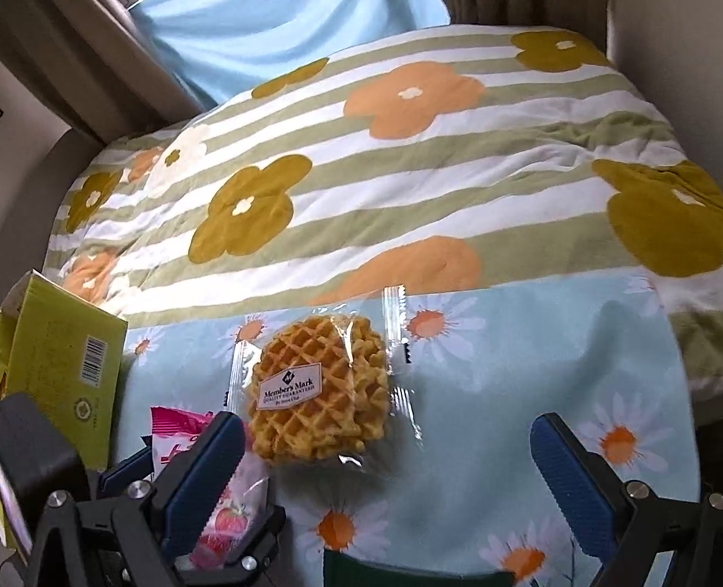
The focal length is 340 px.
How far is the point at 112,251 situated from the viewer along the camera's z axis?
2.724ft

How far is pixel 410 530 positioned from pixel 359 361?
0.299 ft

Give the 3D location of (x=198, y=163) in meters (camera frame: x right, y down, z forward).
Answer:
(-0.451, -0.363, 0.817)

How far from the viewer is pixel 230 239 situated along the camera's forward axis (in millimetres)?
605

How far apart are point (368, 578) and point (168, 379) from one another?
21.7 cm

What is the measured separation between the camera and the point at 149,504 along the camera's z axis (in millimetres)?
59

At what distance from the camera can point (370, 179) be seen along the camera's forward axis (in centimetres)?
53.8

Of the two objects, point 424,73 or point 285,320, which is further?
point 424,73

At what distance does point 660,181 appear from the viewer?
0.300 metres

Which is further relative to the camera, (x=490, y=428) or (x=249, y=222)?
(x=249, y=222)

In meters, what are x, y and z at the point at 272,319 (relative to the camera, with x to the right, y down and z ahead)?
(-0.067, 0.019, 0.249)

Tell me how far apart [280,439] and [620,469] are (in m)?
0.170

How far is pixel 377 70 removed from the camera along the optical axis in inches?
27.22

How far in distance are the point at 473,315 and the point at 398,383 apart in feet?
0.189

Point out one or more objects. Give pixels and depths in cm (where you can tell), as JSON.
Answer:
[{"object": "carton", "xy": [63, 363]}, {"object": "pink bag", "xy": [218, 508]}, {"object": "waffle", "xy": [324, 391], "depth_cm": 16.0}, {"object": "striped floral quilt", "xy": [412, 164], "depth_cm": 52.3}]

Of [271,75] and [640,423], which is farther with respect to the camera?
[271,75]

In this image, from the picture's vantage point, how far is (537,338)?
162 millimetres

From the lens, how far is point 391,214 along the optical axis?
48.5 cm
